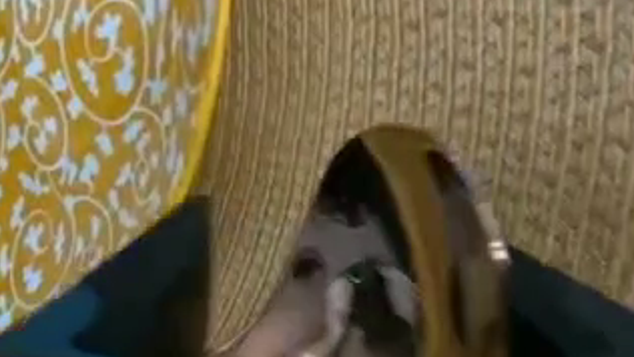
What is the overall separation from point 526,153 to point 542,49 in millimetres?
17

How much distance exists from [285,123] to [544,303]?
2.84 inches

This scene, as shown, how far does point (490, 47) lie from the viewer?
0.108 meters

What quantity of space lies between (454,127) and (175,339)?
0.060 metres

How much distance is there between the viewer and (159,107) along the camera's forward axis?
142mm

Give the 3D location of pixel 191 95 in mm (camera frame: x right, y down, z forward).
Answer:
(-25, -16, 125)

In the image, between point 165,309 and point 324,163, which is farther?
point 324,163

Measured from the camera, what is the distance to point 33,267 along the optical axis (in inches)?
7.21

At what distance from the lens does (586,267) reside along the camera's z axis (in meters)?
0.105

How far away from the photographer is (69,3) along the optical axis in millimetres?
163

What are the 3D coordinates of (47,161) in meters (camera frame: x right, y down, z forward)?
(-0.077, -0.005, 0.180)

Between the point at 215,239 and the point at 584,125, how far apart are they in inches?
3.29

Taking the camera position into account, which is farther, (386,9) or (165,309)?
(386,9)

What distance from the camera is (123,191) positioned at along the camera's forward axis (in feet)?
0.505

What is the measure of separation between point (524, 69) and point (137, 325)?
0.072 metres

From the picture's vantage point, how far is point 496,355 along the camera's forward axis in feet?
0.254

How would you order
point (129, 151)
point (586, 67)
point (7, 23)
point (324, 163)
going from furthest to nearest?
1. point (7, 23)
2. point (129, 151)
3. point (324, 163)
4. point (586, 67)

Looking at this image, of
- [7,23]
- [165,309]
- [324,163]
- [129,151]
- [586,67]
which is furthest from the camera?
[7,23]

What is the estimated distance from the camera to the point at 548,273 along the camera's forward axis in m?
0.082

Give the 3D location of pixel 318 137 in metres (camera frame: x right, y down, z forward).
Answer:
(0.000, -0.008, 0.130)

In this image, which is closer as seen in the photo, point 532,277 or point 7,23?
point 532,277

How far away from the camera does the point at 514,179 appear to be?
10.9 centimetres
